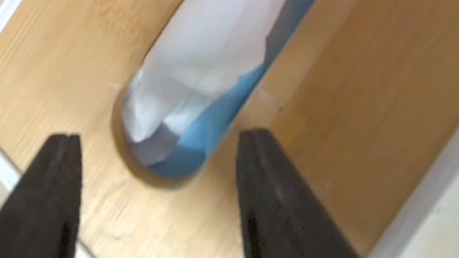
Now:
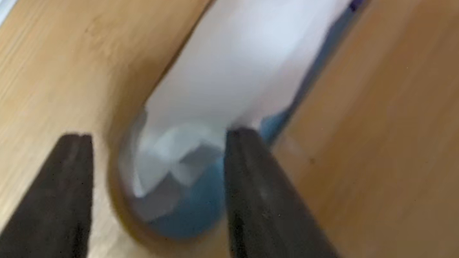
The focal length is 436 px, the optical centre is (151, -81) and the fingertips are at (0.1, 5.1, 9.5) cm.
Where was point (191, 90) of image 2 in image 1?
[178, 48]
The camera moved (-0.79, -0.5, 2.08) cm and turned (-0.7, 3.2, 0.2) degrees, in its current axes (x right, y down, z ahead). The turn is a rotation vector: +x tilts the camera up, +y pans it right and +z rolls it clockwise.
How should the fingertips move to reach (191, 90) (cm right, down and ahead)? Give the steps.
In image 1: (178, 48)
Lens distortion: small
Corrected for the turn = (178, 48) rotated by (0.7, -3.2, -0.2) degrees = (154, 42)
Parallax in y = 42 - 90 = -48 px
Pixels from centre = 42 - (-81) = 123 px
Depth = (focal length * move down - pixels from centre * move ahead) / parallax = (436 * (-0.5) - 123 * 2.08) / (-48) = (-218 - 255.84) / (-48) = -473.84 / (-48) = 9.9 cm
Right of the camera: about 0.9 cm
Down from the camera: about 3.6 cm
Offset = (right, down, depth) - fingertips = (0.9, 3.6, 9.9) - (0.1, 5.1, 9.5) = (0.8, -1.5, 0.4) cm
Is that point where the fingertips would close? maybe
